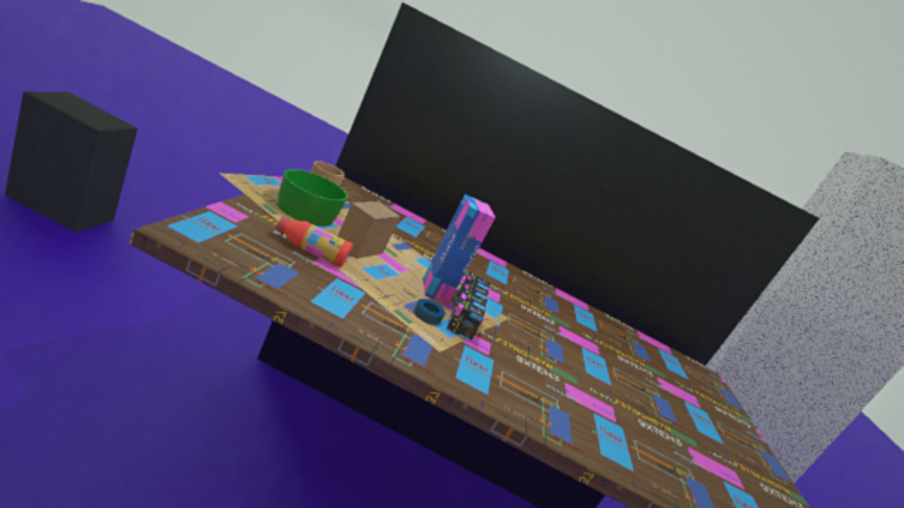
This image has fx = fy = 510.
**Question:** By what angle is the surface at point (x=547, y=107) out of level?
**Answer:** 90 deg

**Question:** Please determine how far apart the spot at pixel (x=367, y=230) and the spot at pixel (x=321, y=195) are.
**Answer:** 22.6 centimeters

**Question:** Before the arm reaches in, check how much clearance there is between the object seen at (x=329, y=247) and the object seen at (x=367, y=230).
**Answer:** 3.8 centimeters

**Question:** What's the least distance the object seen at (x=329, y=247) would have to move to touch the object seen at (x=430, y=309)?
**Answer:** 15.3 centimeters

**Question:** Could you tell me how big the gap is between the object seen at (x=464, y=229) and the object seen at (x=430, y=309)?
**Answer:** 4.9 centimeters

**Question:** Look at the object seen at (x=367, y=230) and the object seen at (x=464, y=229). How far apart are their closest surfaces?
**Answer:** 10.2 centimeters

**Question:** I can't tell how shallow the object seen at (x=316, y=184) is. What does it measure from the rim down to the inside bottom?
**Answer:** 6.0 centimeters

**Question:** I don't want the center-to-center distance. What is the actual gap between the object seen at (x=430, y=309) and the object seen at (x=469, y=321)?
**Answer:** 1.3 centimeters

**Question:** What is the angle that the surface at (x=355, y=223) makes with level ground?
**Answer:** 90 deg

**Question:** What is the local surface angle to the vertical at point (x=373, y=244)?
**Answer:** 0 deg

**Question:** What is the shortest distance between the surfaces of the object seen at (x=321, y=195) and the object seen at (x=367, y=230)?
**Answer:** 5.2 centimeters

